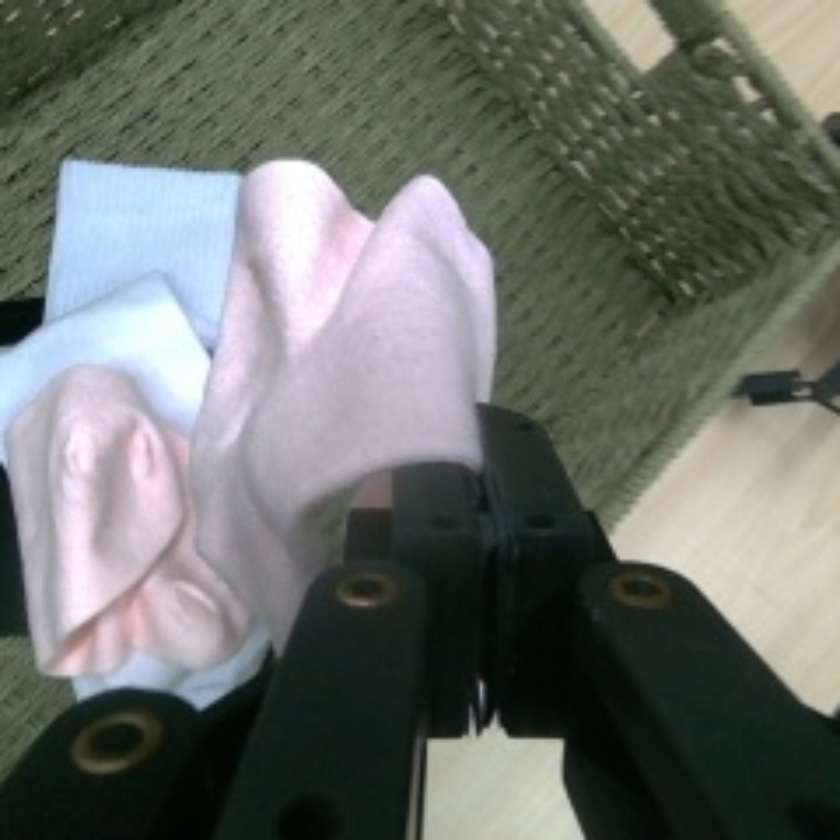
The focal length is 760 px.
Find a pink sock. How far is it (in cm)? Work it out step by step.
Position in the image: (127, 593)
Endpoints: (103, 369), (143, 650)
Size in the image = sqrt((143 - 103)^2 + (650 - 369)^2) = 284 px
Physical size: about 9.0 cm
Distance from the camera = focal length * physical size / size in the image = 760 * 9.0 / 284 = 24.1 cm
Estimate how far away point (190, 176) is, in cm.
29.3
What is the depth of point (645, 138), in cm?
29.7
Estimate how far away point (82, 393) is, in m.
0.233
